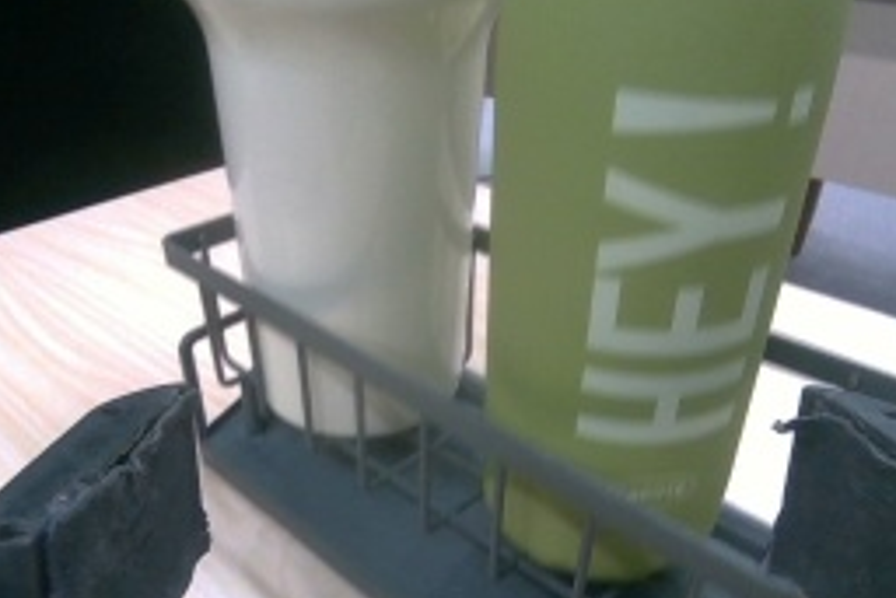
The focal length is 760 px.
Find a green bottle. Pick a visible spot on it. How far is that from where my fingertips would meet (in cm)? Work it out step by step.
Where the fingertips would meet: pixel (479, 414), depth ~ 11.2 cm
Green bottle: pixel (670, 47), depth ~ 13.4 cm
Ahead = object depth - fingertip depth = 13.4 - 11.2 = 2.2 cm
Right of the fingertips ~ 3.6 cm
Down from the fingertips ~ -6.4 cm
Straight-line distance = sqrt(ahead**2 + right**2 + down**2) = sqrt(2.2**2 + 3.6**2 + (-6.4)**2) = 7.7 cm
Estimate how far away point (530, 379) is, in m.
0.185
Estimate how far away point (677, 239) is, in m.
0.151
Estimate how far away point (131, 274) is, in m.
0.469
